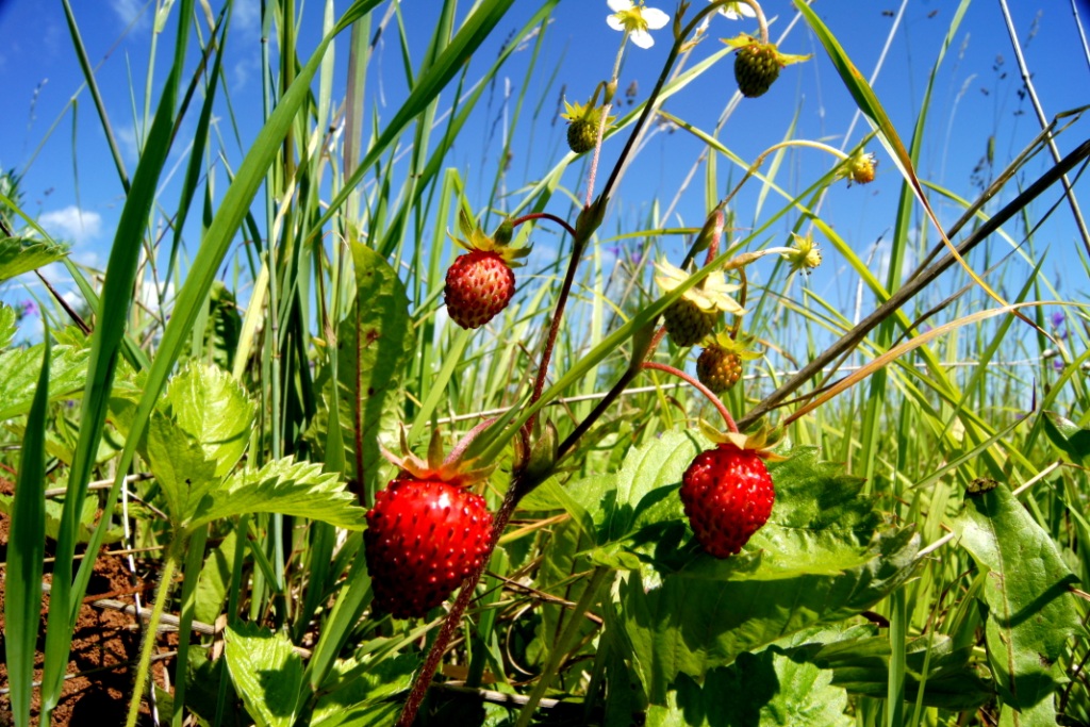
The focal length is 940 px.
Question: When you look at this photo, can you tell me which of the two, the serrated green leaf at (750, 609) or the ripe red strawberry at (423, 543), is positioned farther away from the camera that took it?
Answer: serrated green leaf

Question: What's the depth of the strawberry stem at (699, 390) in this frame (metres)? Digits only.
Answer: 0.117

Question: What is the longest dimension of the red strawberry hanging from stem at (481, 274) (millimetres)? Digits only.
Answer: 15

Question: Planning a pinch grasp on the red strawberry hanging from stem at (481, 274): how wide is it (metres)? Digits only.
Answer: 0.008

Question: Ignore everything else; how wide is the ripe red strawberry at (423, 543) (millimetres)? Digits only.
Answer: 13

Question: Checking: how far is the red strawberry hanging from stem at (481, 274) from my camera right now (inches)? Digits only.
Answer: 4.8

